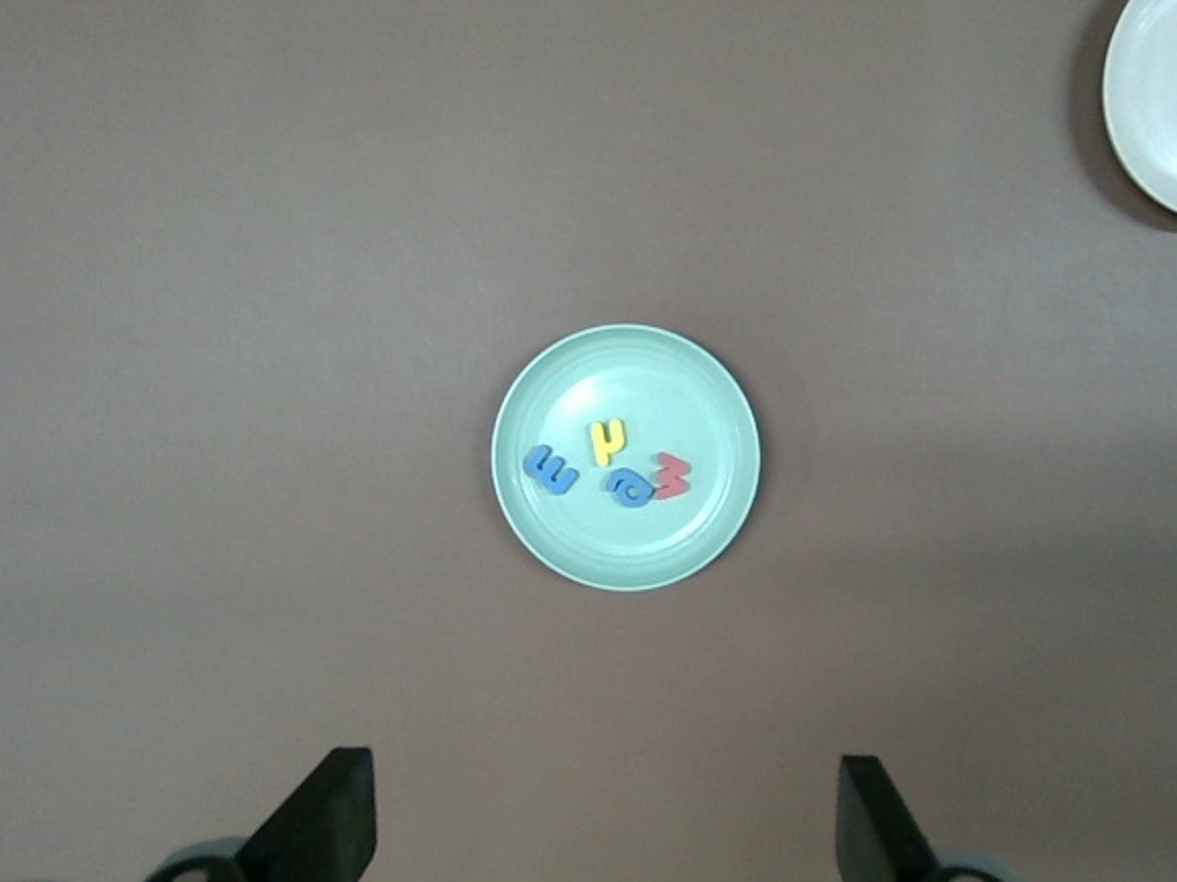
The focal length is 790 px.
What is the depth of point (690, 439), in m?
0.605
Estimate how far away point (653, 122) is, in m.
0.577
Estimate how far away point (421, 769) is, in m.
0.657
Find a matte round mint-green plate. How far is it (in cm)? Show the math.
Position in the image: (635, 519)
Opposite edges: (492, 458), (759, 458)
Apparent span = 759 - 492 = 267 px
Real span ≈ 20.0 cm
Depth = focal length * real span / apparent span = 790 * 20.0 / 267 = 59.2 cm
